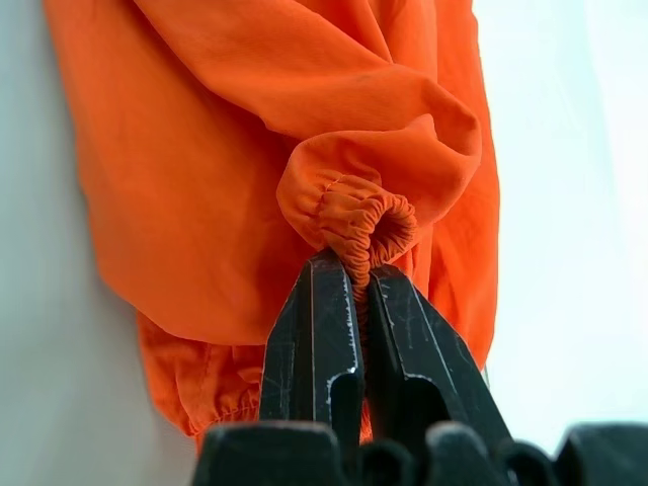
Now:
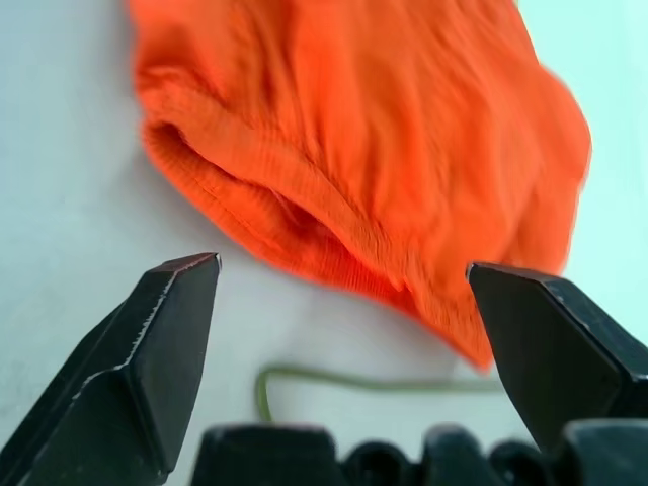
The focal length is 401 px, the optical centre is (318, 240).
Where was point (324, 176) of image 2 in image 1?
out of view
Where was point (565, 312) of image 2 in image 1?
on the gripper
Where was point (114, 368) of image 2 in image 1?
on the gripper
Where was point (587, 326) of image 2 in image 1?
on the gripper
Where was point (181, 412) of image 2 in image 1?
on the gripper
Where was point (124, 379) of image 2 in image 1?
on the gripper
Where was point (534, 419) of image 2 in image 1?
on the gripper
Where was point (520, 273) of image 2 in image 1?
on the gripper
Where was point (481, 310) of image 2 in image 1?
on the gripper
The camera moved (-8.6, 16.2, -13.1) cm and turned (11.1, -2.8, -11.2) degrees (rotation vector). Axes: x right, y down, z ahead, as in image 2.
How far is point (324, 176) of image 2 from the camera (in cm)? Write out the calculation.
Same point in image 1: out of view, so can't triangulate
Depth ≈ 15.9 cm
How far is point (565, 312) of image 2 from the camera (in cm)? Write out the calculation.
Same point in image 1: it moves with the camera, so can't triangulate
Depth ≈ 6.7 cm
